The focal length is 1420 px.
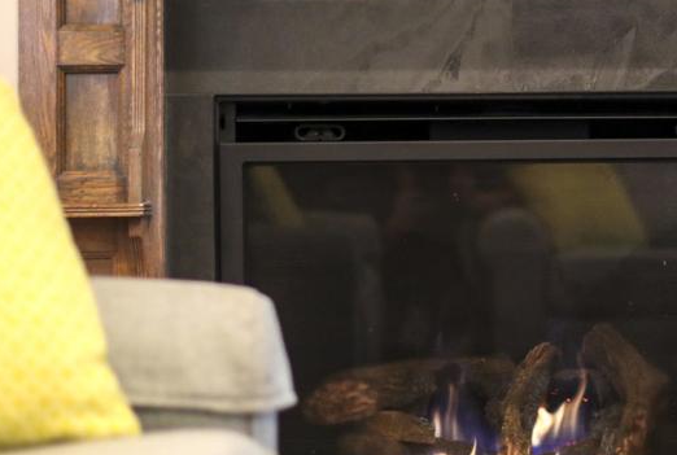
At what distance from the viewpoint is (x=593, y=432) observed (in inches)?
92.4

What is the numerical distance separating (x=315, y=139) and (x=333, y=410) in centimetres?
45

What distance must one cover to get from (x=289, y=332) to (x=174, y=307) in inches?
41.6

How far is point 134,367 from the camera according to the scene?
1.28 meters

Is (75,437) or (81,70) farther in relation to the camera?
(81,70)

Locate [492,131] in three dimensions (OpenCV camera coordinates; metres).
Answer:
(0.25, -0.16, 2.31)

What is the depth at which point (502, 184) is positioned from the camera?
2304mm

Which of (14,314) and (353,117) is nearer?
(14,314)

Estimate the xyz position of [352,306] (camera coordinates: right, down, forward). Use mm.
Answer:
(23, 129, 2339)

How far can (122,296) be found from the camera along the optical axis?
1.33 metres

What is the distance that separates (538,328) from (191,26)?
746mm

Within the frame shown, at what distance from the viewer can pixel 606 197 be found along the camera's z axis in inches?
90.2

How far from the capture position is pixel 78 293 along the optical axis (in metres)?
1.27

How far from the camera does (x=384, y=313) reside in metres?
2.34

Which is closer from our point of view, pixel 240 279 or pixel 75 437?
pixel 75 437

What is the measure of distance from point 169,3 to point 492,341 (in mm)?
756

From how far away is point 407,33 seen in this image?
2.27 m

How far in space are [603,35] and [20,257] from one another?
1262 mm

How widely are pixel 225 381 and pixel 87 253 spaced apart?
41.3 inches

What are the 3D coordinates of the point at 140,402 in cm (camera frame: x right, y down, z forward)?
(-17, 15, 128)

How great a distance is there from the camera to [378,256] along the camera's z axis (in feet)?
7.65
